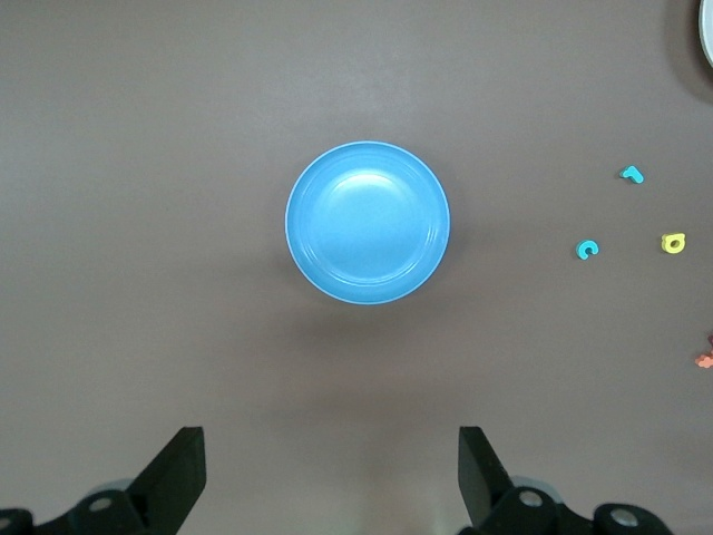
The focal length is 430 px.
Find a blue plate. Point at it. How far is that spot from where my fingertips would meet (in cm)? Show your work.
Where the fingertips would meet: at (332, 435), depth ≈ 16.4 cm
Blue plate: at (368, 217), depth ≈ 53.5 cm
Forward = object depth − fingertip depth = 53.5 − 16.4 = 37.1 cm
Right of the fingertips ≈ 2.0 cm
Down from the fingertips ≈ -13.0 cm
Total distance = √(forward² + right² + down²) = √(37.1² + 2.0² + (-13.0)²) = 39.4 cm
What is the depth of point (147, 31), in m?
0.488
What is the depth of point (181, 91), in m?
0.504
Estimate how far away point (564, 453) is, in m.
0.619
